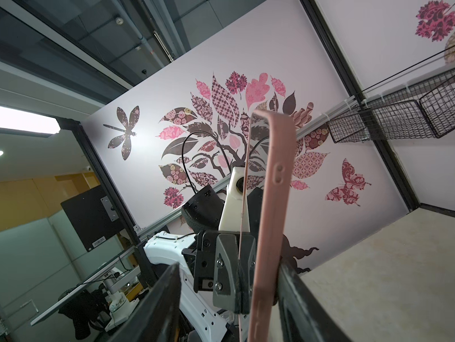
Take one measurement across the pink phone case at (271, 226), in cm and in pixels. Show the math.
Real span ≈ 9.0 cm
Edges: (269, 320), (275, 112)
Span in pixels = √((275 - 269)² + (320 - 112)²) = 208 px
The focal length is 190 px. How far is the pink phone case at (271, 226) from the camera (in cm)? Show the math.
Depth = focal length × real span / span in pixels = 190 × 9.0 / 208 = 8.2 cm
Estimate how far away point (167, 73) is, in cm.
78.6
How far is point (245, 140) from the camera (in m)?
0.79
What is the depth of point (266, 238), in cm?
8.2
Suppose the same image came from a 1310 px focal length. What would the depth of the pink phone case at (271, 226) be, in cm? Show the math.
Depth = focal length × real span / span in pixels = 1310 × 9.0 / 208 = 56.7 cm
